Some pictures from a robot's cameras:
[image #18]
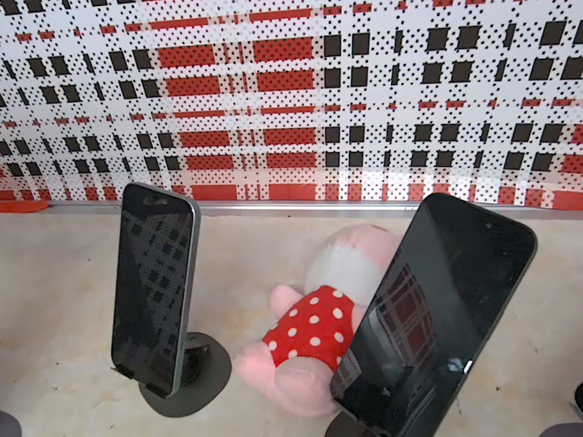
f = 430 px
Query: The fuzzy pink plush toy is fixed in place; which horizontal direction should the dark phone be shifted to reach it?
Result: left
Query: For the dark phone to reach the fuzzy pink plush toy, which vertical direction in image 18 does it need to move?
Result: down
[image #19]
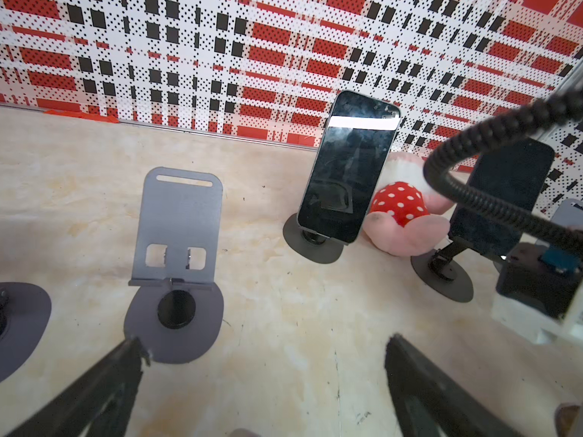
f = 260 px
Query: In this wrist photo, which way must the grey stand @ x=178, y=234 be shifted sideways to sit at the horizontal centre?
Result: right
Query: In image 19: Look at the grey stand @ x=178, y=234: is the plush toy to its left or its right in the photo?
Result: right
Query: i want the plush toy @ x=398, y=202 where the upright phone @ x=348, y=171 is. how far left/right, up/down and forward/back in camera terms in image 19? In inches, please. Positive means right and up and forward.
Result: [-3.5, 1.2, -2.5]
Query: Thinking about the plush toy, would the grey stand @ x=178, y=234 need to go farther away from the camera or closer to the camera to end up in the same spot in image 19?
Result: farther
